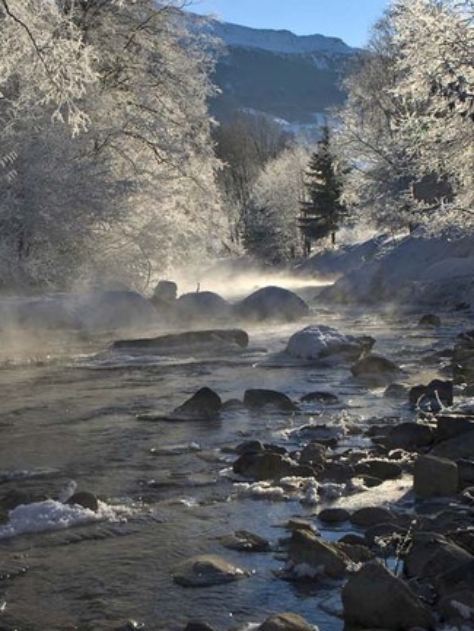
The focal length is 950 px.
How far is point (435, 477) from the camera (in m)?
5.254
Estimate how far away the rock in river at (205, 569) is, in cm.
403.5
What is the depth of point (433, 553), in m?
3.900
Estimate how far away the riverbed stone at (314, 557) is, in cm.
405.9
